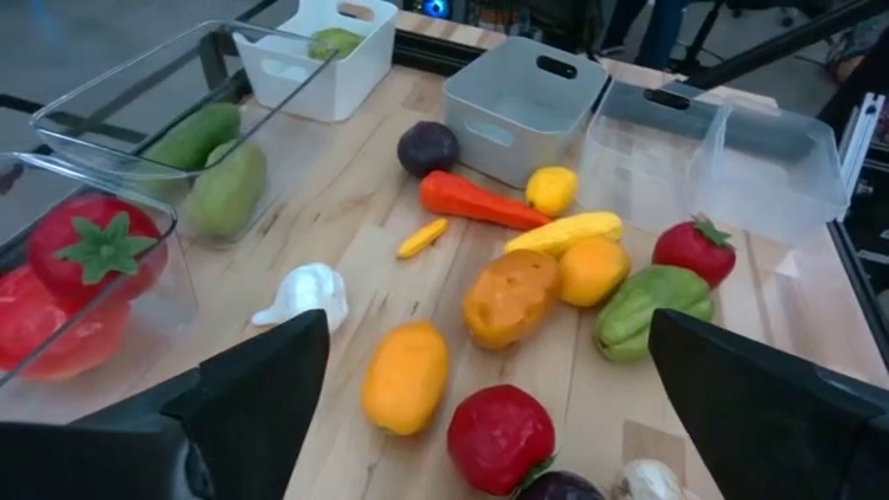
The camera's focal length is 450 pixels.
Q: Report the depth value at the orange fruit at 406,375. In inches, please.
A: Its depth is about 11.4 inches.
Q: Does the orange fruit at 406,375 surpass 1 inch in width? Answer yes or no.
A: Yes.
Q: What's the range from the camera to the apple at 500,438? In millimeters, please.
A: Its depth is about 262 millimeters.
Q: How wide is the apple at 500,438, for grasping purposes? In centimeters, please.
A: Close to 6.4 centimeters.
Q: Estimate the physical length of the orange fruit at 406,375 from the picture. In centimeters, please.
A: close to 7.7 centimeters
